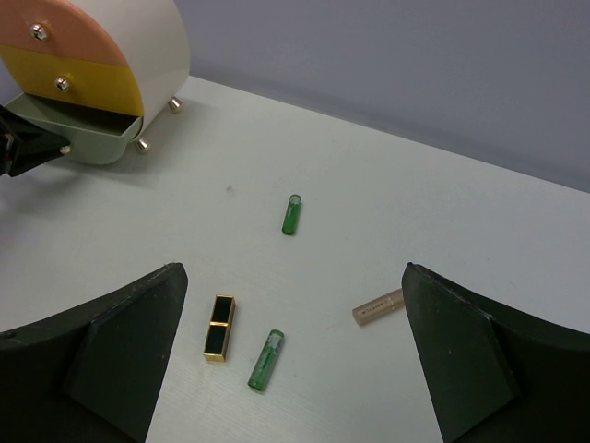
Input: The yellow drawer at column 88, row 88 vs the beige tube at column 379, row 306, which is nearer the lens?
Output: Closer: the beige tube
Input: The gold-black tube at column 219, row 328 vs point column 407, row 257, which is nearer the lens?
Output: Closer: the gold-black tube at column 219, row 328
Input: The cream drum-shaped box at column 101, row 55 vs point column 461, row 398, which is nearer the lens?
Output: Closer: point column 461, row 398
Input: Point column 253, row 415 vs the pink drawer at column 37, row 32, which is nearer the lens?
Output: Closer: point column 253, row 415
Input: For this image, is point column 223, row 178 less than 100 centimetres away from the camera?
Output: yep
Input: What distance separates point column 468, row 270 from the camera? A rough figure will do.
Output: Roughly 50 centimetres from the viewpoint.
